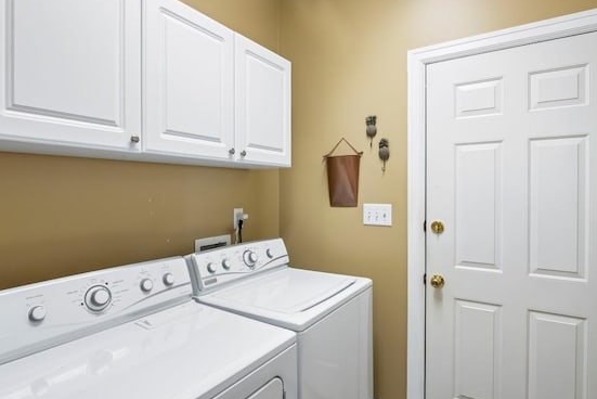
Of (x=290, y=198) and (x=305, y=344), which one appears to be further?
(x=290, y=198)

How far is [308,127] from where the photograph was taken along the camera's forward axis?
229 centimetres

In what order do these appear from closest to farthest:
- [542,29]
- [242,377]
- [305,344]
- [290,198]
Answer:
[242,377]
[305,344]
[542,29]
[290,198]

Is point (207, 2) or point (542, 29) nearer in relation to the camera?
point (542, 29)

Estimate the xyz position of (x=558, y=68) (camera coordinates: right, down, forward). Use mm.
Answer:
(1229, -618, 1558)

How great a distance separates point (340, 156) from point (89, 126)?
1.45 meters

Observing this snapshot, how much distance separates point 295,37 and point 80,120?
1.74m

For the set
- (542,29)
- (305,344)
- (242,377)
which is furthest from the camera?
(542,29)

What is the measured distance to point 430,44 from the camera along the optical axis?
1831 mm

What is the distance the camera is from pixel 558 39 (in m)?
1.56

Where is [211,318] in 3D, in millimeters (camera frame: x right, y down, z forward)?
(-335, 457, 1255)

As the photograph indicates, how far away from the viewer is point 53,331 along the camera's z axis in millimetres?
998

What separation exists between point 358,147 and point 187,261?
123 centimetres

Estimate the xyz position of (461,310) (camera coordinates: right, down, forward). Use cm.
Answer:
(89, 61, 180)

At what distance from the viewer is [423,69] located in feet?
6.12

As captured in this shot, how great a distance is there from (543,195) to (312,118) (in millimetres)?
1388

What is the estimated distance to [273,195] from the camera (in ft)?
7.79

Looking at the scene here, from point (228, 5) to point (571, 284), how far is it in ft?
7.79

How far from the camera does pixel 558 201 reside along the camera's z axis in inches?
61.6

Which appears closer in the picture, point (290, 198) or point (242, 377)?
point (242, 377)

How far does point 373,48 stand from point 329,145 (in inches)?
25.6

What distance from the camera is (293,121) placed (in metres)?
2.37

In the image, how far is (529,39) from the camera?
160 cm
